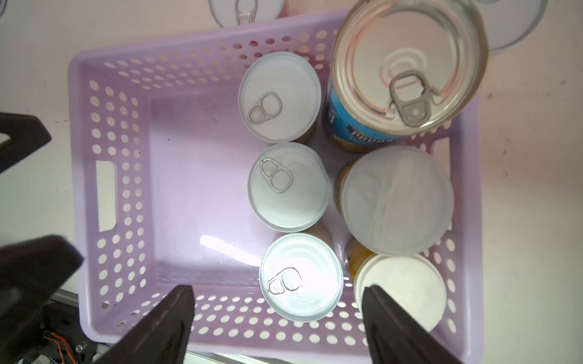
offset to the lilac basket at (112, 103), gripper frame: Left by 19 cm, then up by 6 cm, then forward by 18 cm
the bigger blue-label can at (407, 66) sideways distance from gripper: Right by 8 cm
Up/down (gripper camera) from the gripper axis to the bigger blue-label can at (407, 66): Up
the bigger blue-label can at (407, 66) range from camera: 13 cm
